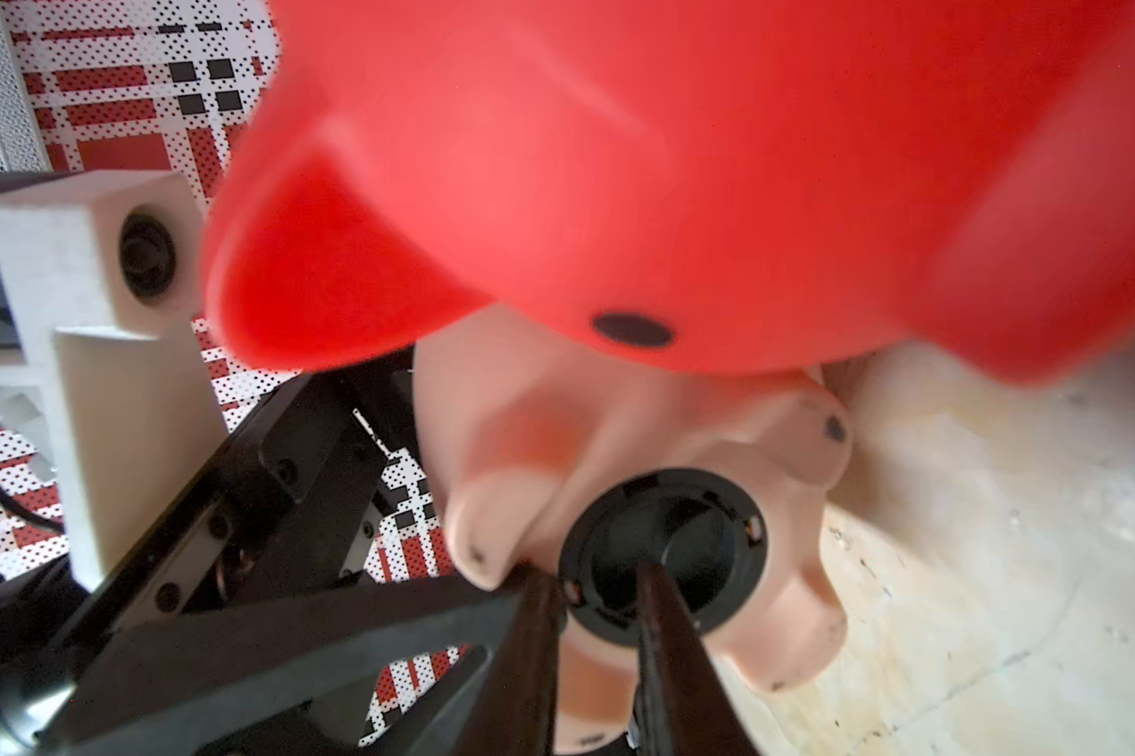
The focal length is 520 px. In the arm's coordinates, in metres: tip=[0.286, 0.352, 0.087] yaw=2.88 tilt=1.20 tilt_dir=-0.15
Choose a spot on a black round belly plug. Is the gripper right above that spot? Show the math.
Black round belly plug: pixel (682, 549)
Where the gripper would land: (757, 545)
Error right in the image: about -0.007 m
Error up in the image: about -0.003 m
Image right, in the arm's axes = (cos(yaw), sin(yaw)) = (cos(2.88), sin(2.88)) = (-0.966, 0.259)
Image up, in the arm's axes = (-sin(yaw), cos(yaw)) = (-0.259, -0.966)
Move = error right * image right + error up * image up = -0.007 * (-0.966, 0.259) + (-0.003) * (-0.259, -0.966) = (0.008, 0.001) m
Goal = tip + move = (0.286, 0.352) + (0.008, 0.001) = (0.294, 0.353) m
Length of the move = sqrt(0.008^2 + 0.001^2) = 0.008 m
Lined up (within 0.02 m)? 0.008 < 0.02, so yes
